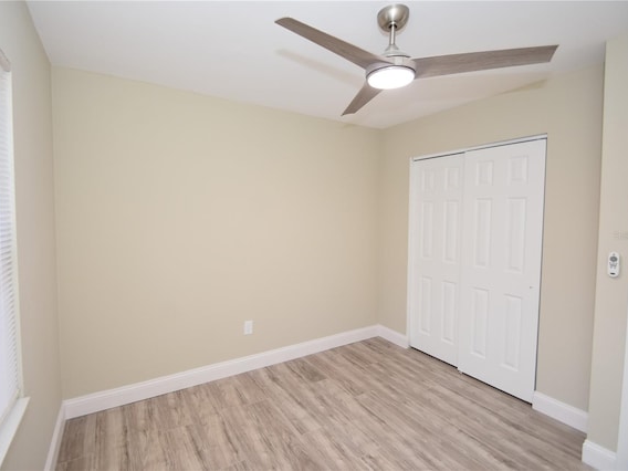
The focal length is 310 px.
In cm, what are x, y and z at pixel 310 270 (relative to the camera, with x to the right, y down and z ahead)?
(-5, 38, 343)

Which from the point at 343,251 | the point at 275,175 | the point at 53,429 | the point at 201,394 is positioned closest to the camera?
the point at 53,429

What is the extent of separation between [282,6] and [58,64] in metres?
1.70

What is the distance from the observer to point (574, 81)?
232 centimetres

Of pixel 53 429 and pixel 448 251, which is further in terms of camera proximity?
pixel 448 251

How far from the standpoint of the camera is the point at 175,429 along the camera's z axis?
218 cm

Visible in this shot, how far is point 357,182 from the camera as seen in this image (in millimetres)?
3750

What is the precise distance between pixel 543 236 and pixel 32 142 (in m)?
3.43

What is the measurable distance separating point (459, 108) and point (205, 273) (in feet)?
9.24

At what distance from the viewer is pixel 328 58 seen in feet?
6.82

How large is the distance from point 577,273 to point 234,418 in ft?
8.93

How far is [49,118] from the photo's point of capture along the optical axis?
2003 mm

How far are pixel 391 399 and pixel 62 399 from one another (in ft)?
8.23

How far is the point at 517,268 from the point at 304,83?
231 centimetres

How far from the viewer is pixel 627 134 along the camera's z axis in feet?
6.20

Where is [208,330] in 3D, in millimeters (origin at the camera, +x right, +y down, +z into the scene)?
(-964, 858, 2799)

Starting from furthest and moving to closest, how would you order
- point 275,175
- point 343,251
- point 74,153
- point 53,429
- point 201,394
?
point 343,251, point 275,175, point 201,394, point 74,153, point 53,429

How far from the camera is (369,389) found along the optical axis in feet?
9.08

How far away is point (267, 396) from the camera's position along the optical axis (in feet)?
8.59

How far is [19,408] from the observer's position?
1242 millimetres

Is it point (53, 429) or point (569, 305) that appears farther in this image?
point (569, 305)

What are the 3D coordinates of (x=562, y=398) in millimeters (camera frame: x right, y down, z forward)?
(1844, 1216, 2428)
